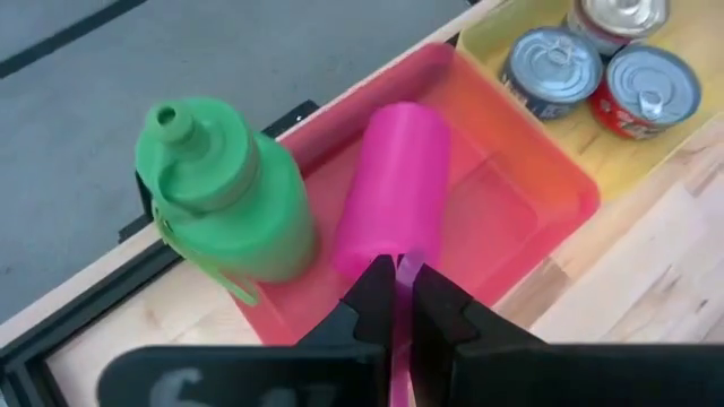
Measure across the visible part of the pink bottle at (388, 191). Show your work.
Physical size ≈ 6.8 cm
Endpoints: (352, 186), (445, 201)
Apparent size = √((445 − 352)² + (201 − 186)²) = 94 px
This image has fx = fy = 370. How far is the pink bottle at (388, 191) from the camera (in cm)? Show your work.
Distance = focal length × physical size / apparent size = 370 × 6.8 / 94 = 26.8 cm
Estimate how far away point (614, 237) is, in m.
0.325
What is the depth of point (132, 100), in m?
1.432
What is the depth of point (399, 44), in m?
1.512
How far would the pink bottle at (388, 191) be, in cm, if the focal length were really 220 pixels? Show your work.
Distance = focal length × physical size / apparent size = 220 × 6.8 / 94 = 15.9 cm
